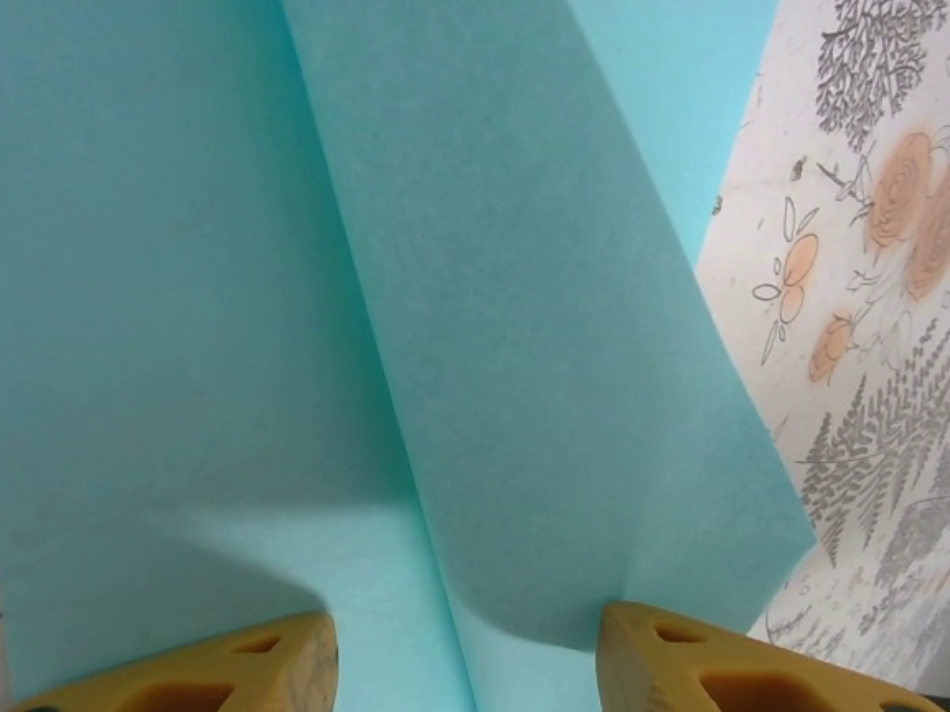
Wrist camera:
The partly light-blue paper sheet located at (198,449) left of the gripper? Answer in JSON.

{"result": true}

